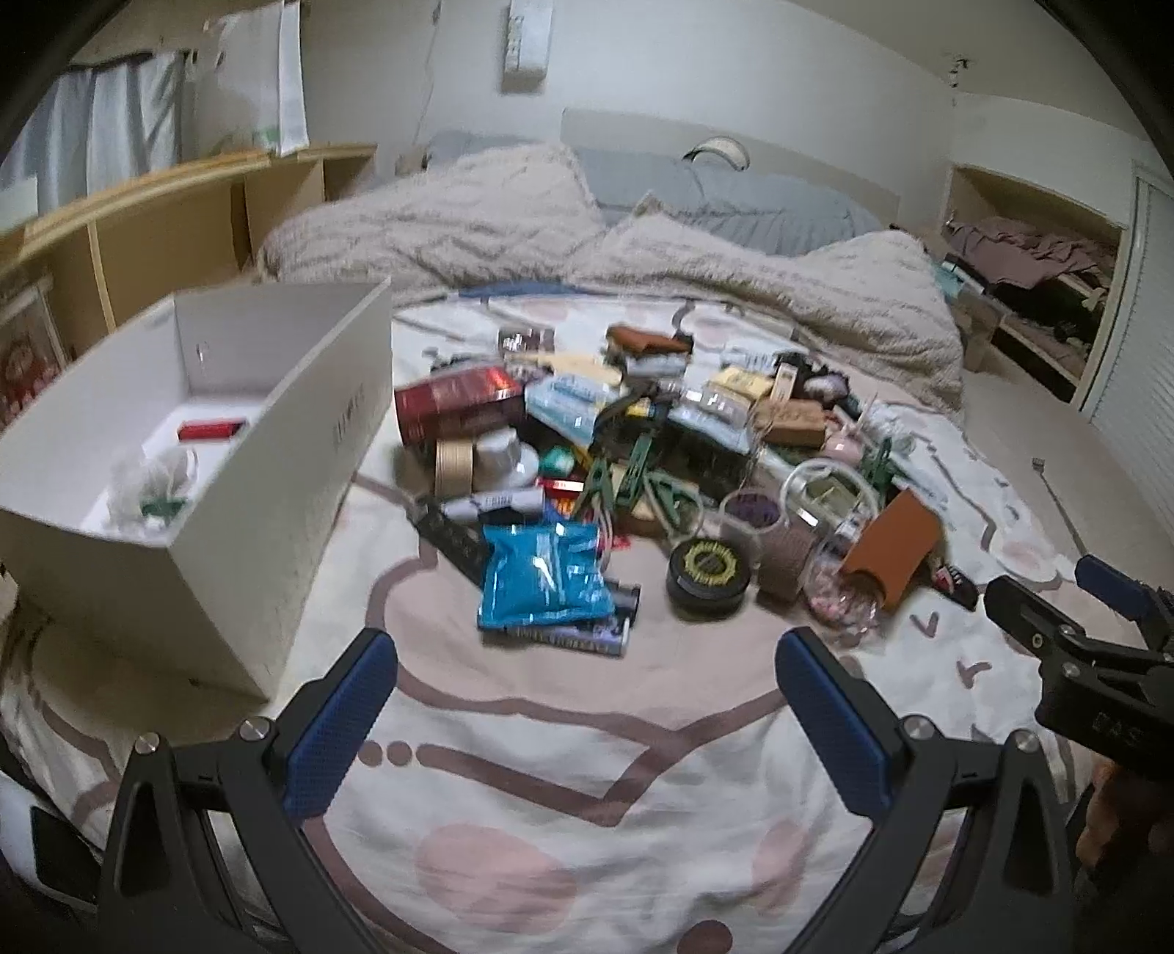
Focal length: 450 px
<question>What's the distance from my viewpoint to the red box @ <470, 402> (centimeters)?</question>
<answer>28.6 cm</answer>
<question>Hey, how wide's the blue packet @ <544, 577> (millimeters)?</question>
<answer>61 mm</answer>
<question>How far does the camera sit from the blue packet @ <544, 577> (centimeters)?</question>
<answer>22.9 cm</answer>
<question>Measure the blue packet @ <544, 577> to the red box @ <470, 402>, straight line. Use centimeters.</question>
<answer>13.1 cm</answer>
